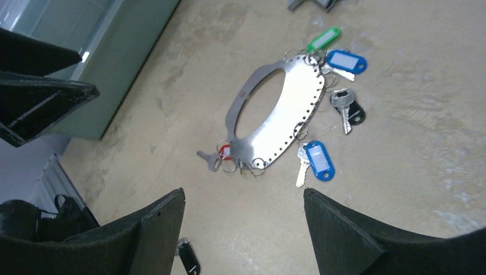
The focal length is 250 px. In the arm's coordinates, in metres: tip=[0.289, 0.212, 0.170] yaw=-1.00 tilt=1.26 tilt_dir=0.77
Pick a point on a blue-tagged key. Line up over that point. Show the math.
Blue-tagged key: pixel (319, 160)
Spot straight below the gripper: (319, 211)
Gap right in the image: about 0.007 m
Gap up in the image: about 0.055 m
Image right, in the arm's axes = (cos(yaw), sin(yaw)) = (cos(-1.00), sin(-1.00)) = (0.540, -0.841)
Image up, in the arm's axes = (-sin(yaw), cos(yaw)) = (0.841, 0.540)
Move = gap right * image right + gap up * image up = 0.007 * (0.540, -0.841) + 0.055 * (0.841, 0.540) = (0.050, 0.024) m
New position = tip + move = (0.289, 0.212) + (0.050, 0.024) = (0.339, 0.236) m
Length of the move = sqrt(0.050^2 + 0.024^2) = 0.055 m
Already lined up (within 0.02 m)? 0.055 >= 0.02, so no
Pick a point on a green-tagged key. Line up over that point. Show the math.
Green-tagged key: pixel (329, 34)
Spot straight below the gripper: (319, 211)
Gap right in the image: about 0.042 m
Gap up in the image: about 0.220 m
Image right, in the arm's axes = (cos(yaw), sin(yaw)) = (cos(-1.00), sin(-1.00)) = (0.540, -0.841)
Image up, in the arm's axes = (-sin(yaw), cos(yaw)) = (0.841, 0.540)
Move = gap right * image right + gap up * image up = 0.042 * (0.540, -0.841) + 0.220 * (0.841, 0.540) = (0.208, 0.083) m
New position = tip + move = (0.289, 0.212) + (0.208, 0.083) = (0.497, 0.295) m
Length of the move = sqrt(0.208^2 + 0.083^2) = 0.224 m
Already lined up (within 0.02 m)? 0.224 >= 0.02, so no
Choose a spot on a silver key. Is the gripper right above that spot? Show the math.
Silver key: pixel (343, 95)
Spot straight below the gripper: (319, 211)
Gap right in the image: about 0.045 m
Gap up in the image: about 0.127 m
Image right, in the arm's axes = (cos(yaw), sin(yaw)) = (cos(-1.00), sin(-1.00)) = (0.540, -0.841)
Image up, in the arm's axes = (-sin(yaw), cos(yaw)) = (0.841, 0.540)
Move = gap right * image right + gap up * image up = 0.045 * (0.540, -0.841) + 0.127 * (0.841, 0.540) = (0.131, 0.031) m
New position = tip + move = (0.289, 0.212) + (0.131, 0.031) = (0.420, 0.243) m
Length of the move = sqrt(0.131^2 + 0.031^2) = 0.135 m
Lined up (within 0.02 m)? 0.135 >= 0.02, so no
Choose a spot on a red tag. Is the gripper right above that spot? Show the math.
Red tag: pixel (225, 154)
Spot straight below the gripper: (319, 211)
Gap right in the image: about -0.126 m
Gap up in the image: about 0.088 m
Image right, in the arm's axes = (cos(yaw), sin(yaw)) = (cos(-1.00), sin(-1.00)) = (0.540, -0.841)
Image up, in the arm's axes = (-sin(yaw), cos(yaw)) = (0.841, 0.540)
Move = gap right * image right + gap up * image up = -0.126 * (0.540, -0.841) + 0.088 * (0.841, 0.540) = (0.006, 0.153) m
New position = tip + move = (0.289, 0.212) + (0.006, 0.153) = (0.295, 0.365) m
Length of the move = sqrt(0.006^2 + 0.153^2) = 0.153 m
Lined up (within 0.02 m)? 0.153 >= 0.02, so no
